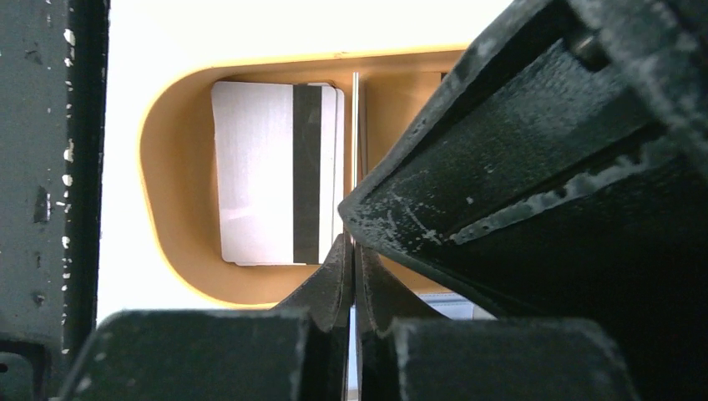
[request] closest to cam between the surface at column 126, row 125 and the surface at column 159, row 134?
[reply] The surface at column 159, row 134
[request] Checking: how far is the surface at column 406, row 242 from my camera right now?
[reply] Around 91 millimetres
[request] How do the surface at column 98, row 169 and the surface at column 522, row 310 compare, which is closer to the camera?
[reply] The surface at column 522, row 310
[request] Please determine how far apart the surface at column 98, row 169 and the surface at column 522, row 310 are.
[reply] Around 198 millimetres
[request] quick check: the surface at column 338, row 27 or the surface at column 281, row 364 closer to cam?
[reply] The surface at column 281, row 364
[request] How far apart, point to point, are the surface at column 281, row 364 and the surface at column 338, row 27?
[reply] Around 166 millimetres
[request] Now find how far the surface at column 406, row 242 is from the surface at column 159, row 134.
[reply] Around 108 millimetres
